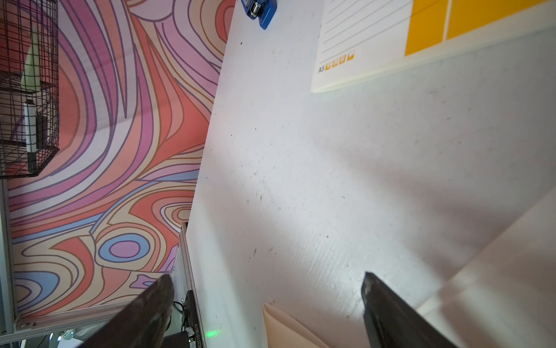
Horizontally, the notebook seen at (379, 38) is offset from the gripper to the right.
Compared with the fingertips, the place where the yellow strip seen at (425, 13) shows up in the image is higher.
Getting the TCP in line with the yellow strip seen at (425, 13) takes 90 mm right and 115 mm up.
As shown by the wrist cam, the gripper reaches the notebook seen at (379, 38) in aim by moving up.
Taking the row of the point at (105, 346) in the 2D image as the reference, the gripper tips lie above it.
